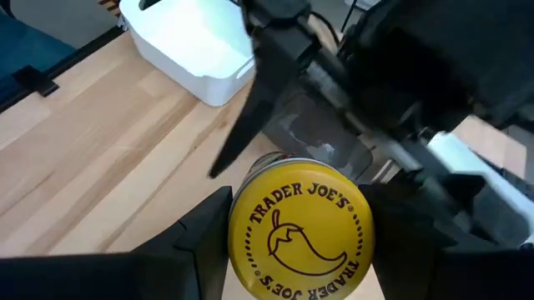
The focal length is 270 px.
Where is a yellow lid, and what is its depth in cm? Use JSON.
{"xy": [301, 237], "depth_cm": 8.1}
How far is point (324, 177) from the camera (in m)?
0.080
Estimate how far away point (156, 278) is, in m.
0.046
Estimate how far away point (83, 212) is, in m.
0.327
